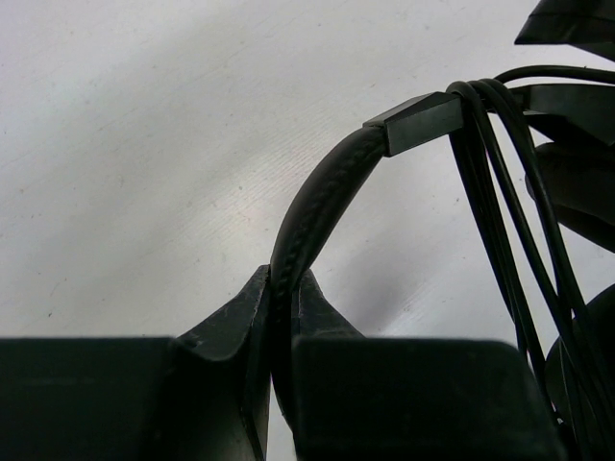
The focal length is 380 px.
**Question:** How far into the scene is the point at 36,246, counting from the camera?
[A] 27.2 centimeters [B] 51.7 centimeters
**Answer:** [A]

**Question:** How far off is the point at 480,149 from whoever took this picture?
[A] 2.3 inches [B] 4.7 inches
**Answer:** [B]

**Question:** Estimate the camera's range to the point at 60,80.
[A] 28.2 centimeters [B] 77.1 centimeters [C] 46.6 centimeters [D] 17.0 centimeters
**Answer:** [A]

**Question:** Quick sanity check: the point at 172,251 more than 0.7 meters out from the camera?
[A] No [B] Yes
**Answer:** [A]

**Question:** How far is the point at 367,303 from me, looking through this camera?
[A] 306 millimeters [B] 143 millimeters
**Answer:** [A]

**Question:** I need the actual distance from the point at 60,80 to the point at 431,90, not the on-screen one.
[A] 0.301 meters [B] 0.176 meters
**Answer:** [A]

